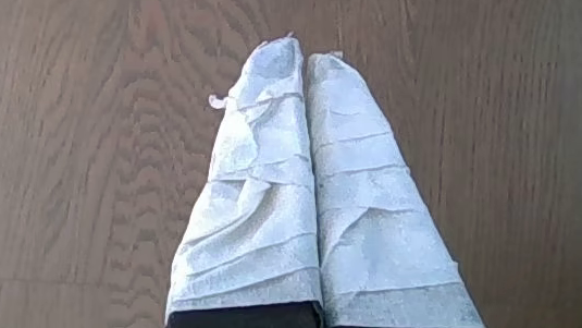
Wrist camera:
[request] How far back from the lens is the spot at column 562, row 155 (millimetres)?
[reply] About 648 mm
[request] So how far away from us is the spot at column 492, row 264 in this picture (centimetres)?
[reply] About 64.2 cm
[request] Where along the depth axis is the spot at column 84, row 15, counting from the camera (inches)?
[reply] About 25.1 in
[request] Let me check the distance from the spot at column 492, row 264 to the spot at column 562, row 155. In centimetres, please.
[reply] About 11.5 cm
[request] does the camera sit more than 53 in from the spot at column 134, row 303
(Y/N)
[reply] N
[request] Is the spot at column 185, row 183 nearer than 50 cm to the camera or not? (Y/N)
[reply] N
